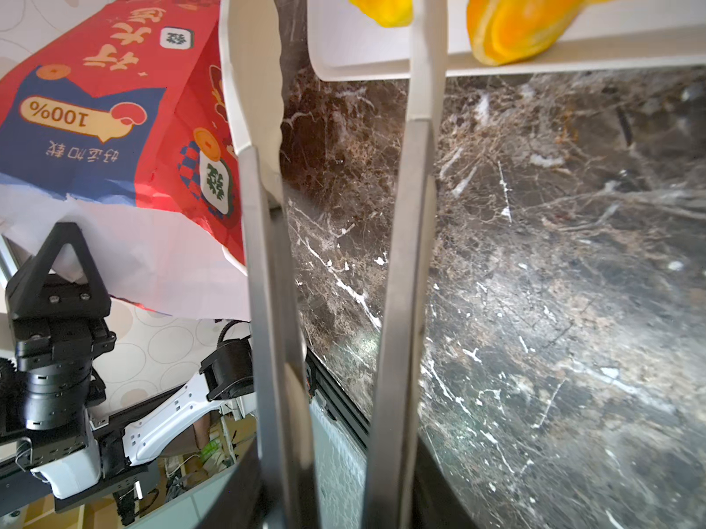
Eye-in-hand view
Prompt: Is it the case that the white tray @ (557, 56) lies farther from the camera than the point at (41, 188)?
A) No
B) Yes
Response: A) No

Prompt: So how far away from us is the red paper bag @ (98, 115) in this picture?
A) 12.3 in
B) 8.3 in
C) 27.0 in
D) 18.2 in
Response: B) 8.3 in

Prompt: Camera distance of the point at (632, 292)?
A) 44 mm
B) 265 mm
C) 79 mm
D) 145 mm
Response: D) 145 mm

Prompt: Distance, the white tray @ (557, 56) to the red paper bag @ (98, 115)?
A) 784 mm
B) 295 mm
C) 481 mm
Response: B) 295 mm

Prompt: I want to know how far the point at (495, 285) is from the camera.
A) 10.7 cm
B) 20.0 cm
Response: B) 20.0 cm

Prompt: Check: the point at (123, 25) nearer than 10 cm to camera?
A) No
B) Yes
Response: A) No

